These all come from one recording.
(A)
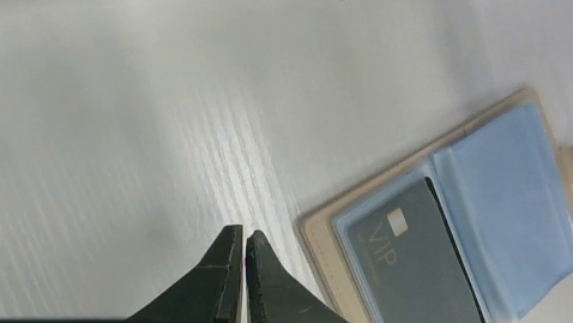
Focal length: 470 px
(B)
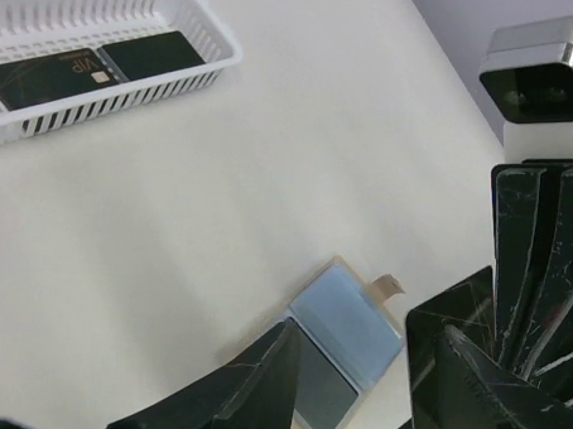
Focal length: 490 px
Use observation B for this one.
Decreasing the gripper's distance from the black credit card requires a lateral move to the left.
